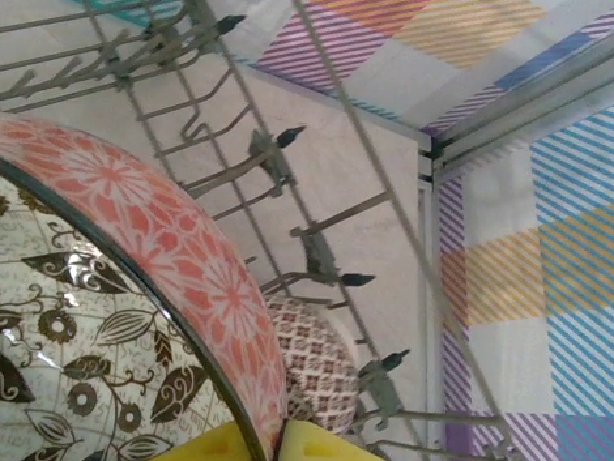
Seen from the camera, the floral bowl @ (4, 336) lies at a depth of 14 cm.
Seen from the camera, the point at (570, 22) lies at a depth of 45 cm.
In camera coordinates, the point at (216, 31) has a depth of 42 cm.
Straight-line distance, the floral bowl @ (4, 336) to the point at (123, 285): 4 cm.
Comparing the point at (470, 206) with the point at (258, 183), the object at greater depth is the point at (470, 206).
